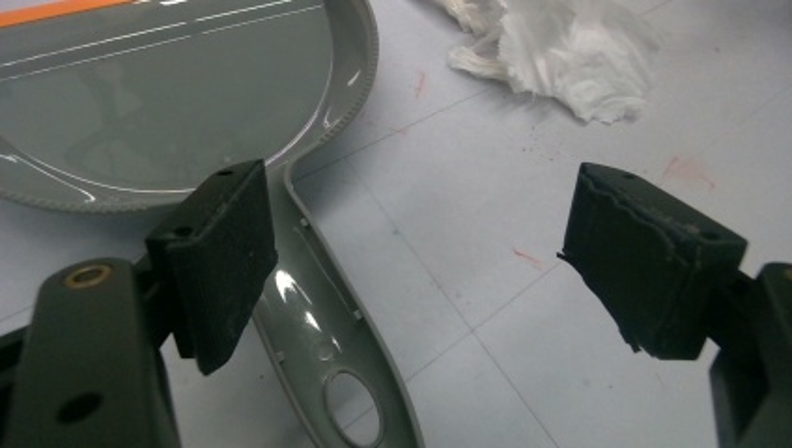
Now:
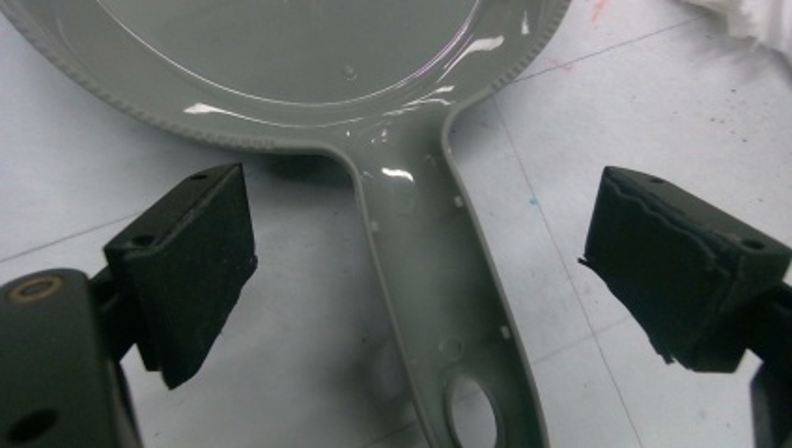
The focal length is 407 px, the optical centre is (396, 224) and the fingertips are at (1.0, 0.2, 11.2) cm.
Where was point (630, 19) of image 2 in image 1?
[444, 94]
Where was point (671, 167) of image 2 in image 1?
[502, 187]
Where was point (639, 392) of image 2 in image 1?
[526, 374]
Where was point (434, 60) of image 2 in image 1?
[294, 140]
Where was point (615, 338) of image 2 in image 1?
[492, 330]
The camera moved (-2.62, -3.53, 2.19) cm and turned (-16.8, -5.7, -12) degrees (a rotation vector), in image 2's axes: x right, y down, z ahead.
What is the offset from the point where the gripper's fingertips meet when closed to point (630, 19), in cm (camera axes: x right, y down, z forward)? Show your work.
Match in image 1: (444, 94)
Lens distortion: small
Corrected for the turn = (444, 94) rotated by (16.8, 5.7, 12) degrees = (541, -39)
Shift in x = 541 - 630 = -89 px
Pixels from centre = 541 - 396 = 145 px
Depth = (focal length * move right - pixels from centre * move ahead) / shift = (407 * (-2.62) - 145 * 2.19) / (-89) = (-1066.34 - 317.55) / (-89) = -1383.89 / (-89) = 15.5 cm
Right of the camera ≈ 9.0 cm
Down from the camera ≈ -7.9 cm
Offset = (right, down, depth) - fingertips = (9.0, -7.9, 15.5) - (1.0, 0.2, 11.2) = (8.0, -8.1, 4.3) cm
If I closed now, would that point be between the fingertips? no
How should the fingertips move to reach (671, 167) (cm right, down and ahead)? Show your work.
Match in image 1: (502, 187)
Lens distortion: small
Corrected for the turn = (502, 187) rotated by (16.8, 5.7, 12) degrees = (575, 88)
Shift in x = 575 - 671 = -96 px
Pixels from centre = 575 - 396 = 179 px
Depth = (focal length * move right - pixels from centre * move ahead) / shift = (407 * (-2.62) - 179 * 2.19) / (-96) = (-1066.34 - 392.01) / (-96) = -1458.35 / (-96) = 15.2 cm
Right of the camera = (x - centre x) * depth / focal length = (671 - 396) * 15.2 / 407 = 10.3 cm
Down from the camera = (y - centre y) * depth / focal length = (167 - 224) * 15.2 / 407 = -2.1 cm
Offset = (right, down, depth) - fingertips = (10.3, -2.1, 15.2) - (1.0, 0.2, 11.2) = (9.3, -2.3, 4.0) cm
If I closed now, would that point be between the fingertips? no
